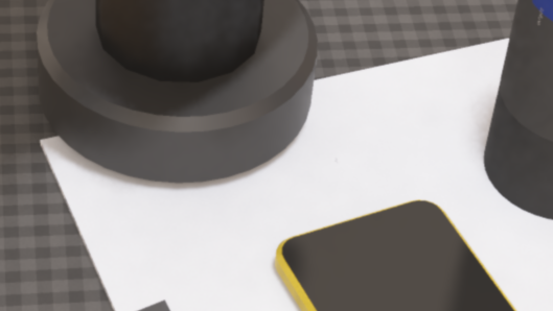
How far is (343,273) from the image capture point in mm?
623

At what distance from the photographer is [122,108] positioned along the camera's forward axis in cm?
63.9

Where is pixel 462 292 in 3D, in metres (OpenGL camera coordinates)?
(0.068, -0.050, -0.621)

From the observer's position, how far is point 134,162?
0.65 metres

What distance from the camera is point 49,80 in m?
0.66

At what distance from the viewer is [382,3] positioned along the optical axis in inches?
29.68

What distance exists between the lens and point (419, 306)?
2.016 feet

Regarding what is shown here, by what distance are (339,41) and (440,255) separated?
13.6 centimetres

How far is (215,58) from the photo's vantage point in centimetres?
64.8

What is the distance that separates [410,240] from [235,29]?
103 millimetres

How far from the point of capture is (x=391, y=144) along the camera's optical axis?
0.69 m

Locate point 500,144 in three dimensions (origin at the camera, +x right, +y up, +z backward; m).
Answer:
(0.087, 0.004, -0.659)

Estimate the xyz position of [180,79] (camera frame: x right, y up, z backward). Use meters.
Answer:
(-0.036, 0.029, -0.650)

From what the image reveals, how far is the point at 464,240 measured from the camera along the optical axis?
640mm
